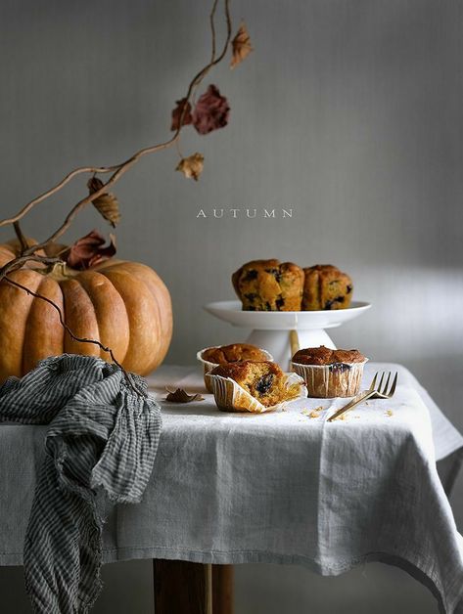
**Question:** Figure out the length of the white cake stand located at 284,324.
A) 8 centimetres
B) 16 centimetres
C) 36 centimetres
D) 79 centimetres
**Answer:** B

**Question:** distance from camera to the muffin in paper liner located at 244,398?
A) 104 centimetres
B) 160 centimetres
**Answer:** A

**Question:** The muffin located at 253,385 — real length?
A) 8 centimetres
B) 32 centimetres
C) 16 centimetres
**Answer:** A

